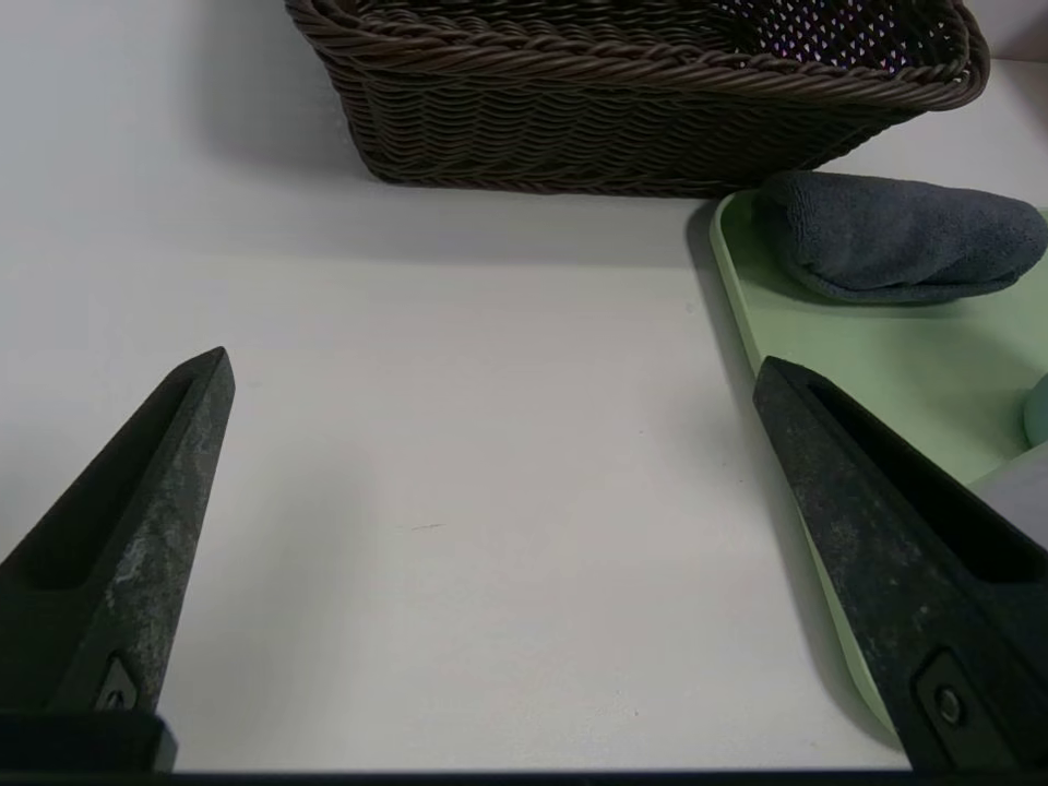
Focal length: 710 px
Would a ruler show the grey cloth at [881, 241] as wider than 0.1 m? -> no
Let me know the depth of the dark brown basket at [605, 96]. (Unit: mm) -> 281 mm
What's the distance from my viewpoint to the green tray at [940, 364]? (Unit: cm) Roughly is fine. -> 33 cm
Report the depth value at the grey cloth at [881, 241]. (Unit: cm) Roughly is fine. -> 31 cm
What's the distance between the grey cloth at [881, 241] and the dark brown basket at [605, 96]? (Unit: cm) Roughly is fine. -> 14 cm
